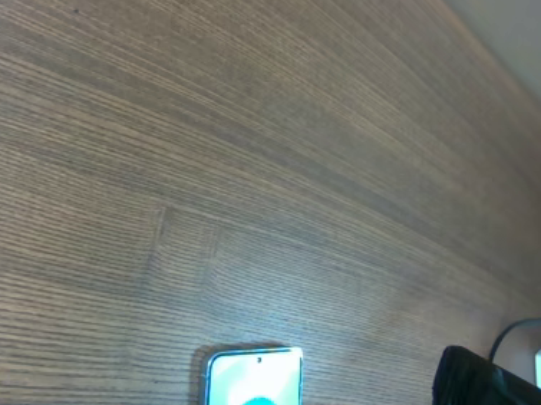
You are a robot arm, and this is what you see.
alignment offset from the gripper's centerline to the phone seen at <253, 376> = 2.1 centimetres to the right, 13.0 centimetres down
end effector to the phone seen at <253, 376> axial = 12.2 centimetres
